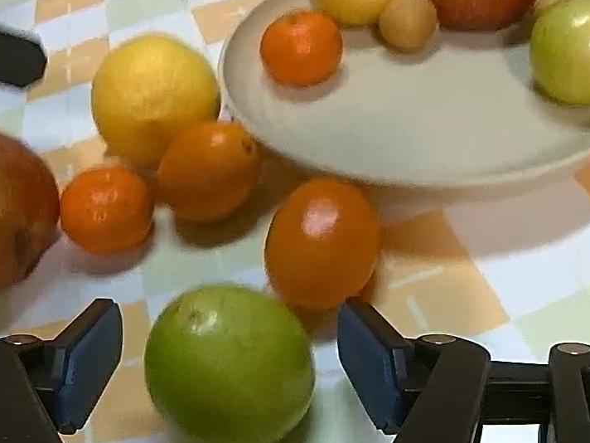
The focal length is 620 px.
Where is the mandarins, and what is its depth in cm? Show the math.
Pixel: (321, 241)
Edges: (307, 311), (339, 179)
Size in the image = sqrt((339 - 307)^2 + (311 - 179)^2) = 136 px
Real size ≈ 4.3 cm
Depth = focal length * real size / size in the image = 620 * 4.3 / 136 = 19.6 cm
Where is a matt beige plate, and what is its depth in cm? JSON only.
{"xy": [432, 142], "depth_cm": 24.1}
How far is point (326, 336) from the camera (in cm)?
19.1
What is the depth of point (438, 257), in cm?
20.3
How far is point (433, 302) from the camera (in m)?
0.190
